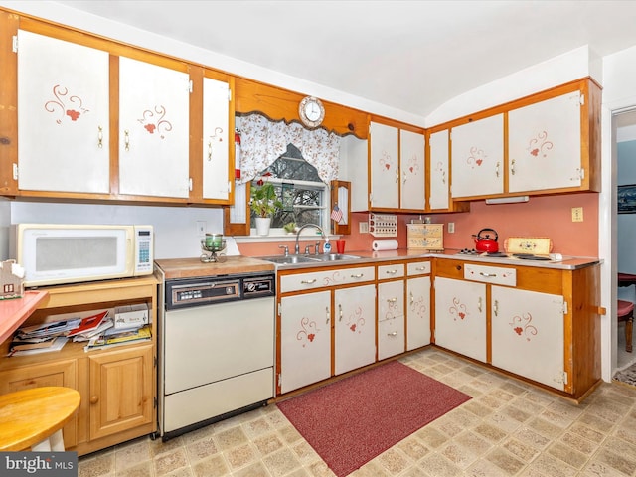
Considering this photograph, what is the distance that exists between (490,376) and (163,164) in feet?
9.48

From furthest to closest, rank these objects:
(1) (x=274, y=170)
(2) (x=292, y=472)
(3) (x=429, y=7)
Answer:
(1) (x=274, y=170)
(3) (x=429, y=7)
(2) (x=292, y=472)

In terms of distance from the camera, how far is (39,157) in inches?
64.1

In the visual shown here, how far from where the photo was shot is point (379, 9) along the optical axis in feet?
6.28

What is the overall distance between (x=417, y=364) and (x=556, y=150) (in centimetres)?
206

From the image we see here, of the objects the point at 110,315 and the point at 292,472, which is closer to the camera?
the point at 292,472

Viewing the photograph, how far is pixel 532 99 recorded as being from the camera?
2.58 meters

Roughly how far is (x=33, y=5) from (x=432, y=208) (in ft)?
11.2

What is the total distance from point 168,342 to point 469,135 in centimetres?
306

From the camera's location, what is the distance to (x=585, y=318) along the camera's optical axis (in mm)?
2270

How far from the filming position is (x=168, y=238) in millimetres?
2283

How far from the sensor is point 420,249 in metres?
3.39

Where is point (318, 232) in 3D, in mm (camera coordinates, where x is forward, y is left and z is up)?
(3109, -5, 64)

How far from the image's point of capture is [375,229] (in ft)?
11.2

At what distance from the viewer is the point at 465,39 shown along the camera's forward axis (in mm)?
2236

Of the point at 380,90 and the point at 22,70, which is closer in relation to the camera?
the point at 22,70

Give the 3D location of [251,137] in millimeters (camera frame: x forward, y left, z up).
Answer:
(2605, 547, 835)

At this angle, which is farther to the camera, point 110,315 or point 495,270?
point 495,270

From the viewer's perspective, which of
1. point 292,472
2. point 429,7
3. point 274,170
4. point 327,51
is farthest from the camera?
point 274,170

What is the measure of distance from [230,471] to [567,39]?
11.4ft

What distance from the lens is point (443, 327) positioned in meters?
2.96

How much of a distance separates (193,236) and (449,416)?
216cm

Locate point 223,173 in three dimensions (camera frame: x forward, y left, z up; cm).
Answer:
(216, 65, 45)
